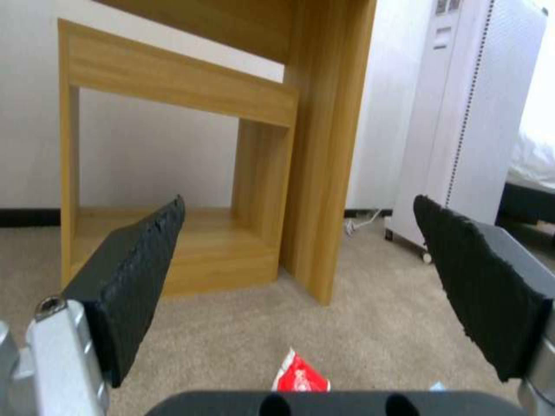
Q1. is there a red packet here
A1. yes

